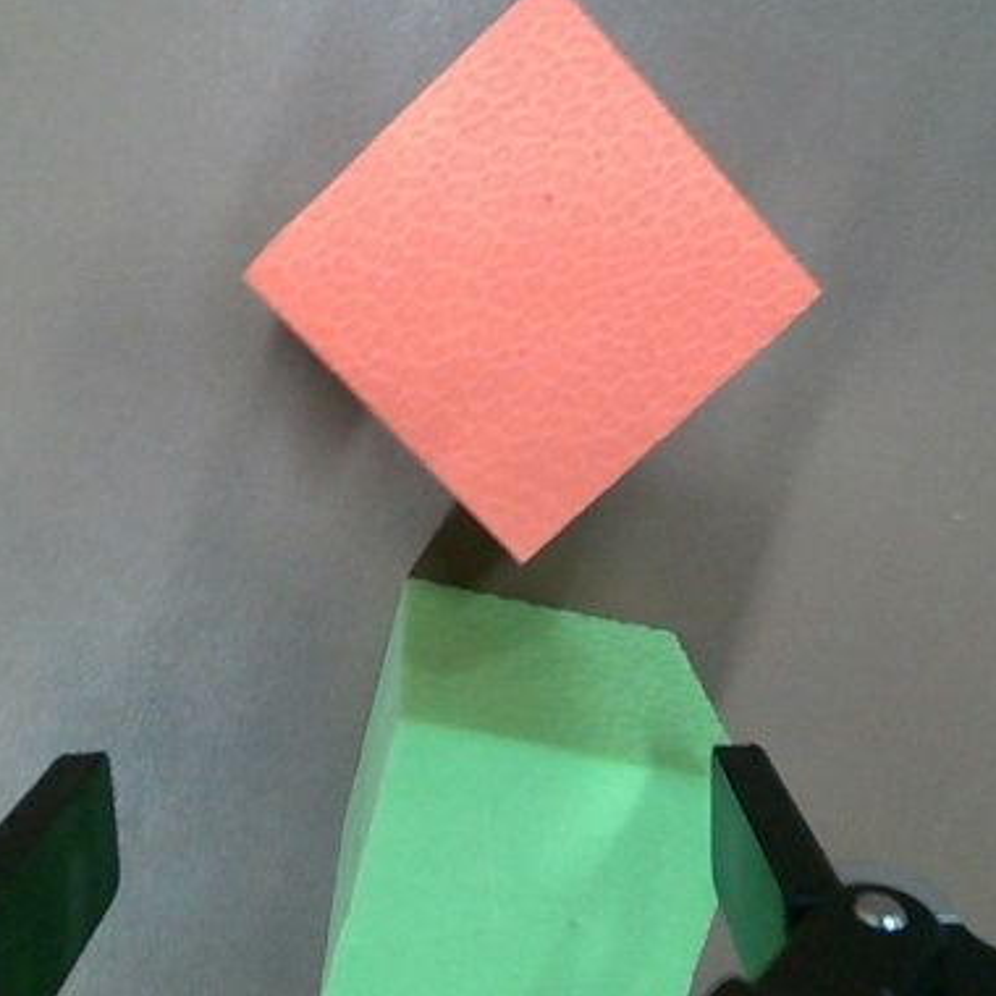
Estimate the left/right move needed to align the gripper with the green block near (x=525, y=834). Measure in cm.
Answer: 1.7 centimeters to the right.
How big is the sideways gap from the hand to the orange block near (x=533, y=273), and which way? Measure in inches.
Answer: 0.7 inches to the right.
